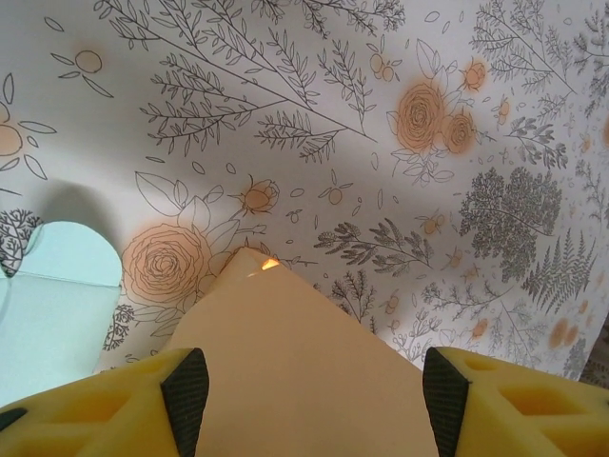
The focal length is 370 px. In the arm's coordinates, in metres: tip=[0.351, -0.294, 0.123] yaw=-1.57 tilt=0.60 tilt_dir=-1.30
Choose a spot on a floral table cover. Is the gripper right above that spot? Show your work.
Floral table cover: at (406, 149)
Going straight down, the gripper lands at: (191, 248)
Error right in the image ≈ 0.139 m
Error up in the image ≈ 0.038 m
Image right, in the arm's axes = (cos(yaw), sin(yaw)) = (cos(-1.57), sin(-1.57)) = (0.001, -1.000)
Image up, in the arm's axes = (-sin(yaw), cos(yaw)) = (1.000, 0.001)
Move = error right * image right + error up * image up = 0.139 * (0.001, -1.000) + 0.038 * (1.000, 0.001) = (0.038, -0.139) m
New position = tip + move = (0.351, -0.294) + (0.038, -0.139) = (0.389, -0.433) m
Length of the move = sqrt(0.038^2 + (-0.139)^2) = 0.144 m
Lined up (within 0.02 m)? 0.144 >= 0.02, so no
